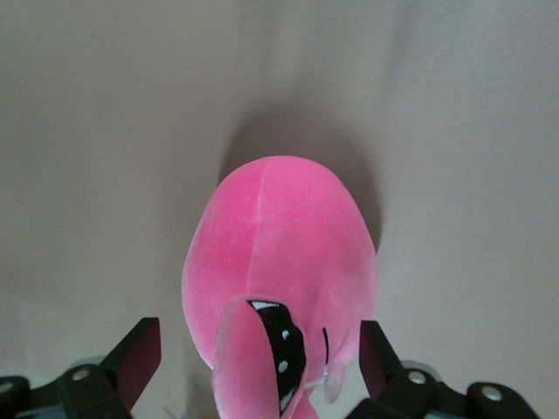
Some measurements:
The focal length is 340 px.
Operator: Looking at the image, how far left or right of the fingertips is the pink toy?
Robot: right: 0.4 in
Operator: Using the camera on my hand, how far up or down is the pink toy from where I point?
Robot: up: 1.4 in
